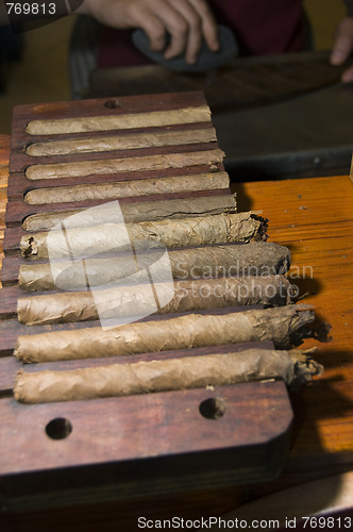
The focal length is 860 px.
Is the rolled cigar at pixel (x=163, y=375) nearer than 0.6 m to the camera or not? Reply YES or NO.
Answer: YES.
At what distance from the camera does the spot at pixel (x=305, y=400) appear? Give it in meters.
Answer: 0.469 m.
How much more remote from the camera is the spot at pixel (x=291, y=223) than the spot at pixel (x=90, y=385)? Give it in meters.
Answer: 0.165 m.
